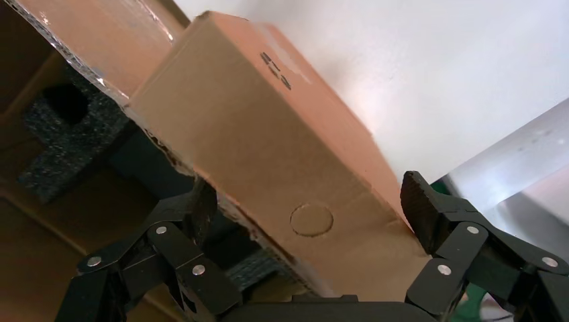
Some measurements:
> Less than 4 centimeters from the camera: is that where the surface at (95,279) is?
no
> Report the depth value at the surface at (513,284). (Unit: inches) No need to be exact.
4
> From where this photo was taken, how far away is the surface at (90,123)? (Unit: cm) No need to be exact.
22
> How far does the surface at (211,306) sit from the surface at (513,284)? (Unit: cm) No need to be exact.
10
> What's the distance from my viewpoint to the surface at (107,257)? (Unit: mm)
95
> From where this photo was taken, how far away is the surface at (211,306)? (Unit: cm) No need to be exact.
7
